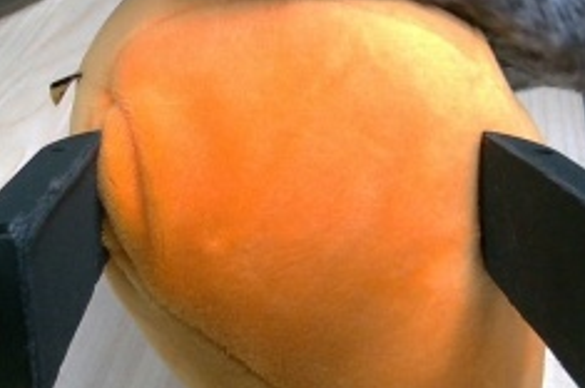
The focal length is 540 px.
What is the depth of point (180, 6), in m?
0.092
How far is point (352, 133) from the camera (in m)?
0.084
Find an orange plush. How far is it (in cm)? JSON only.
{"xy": [292, 108], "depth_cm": 8.4}
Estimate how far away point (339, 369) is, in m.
0.081
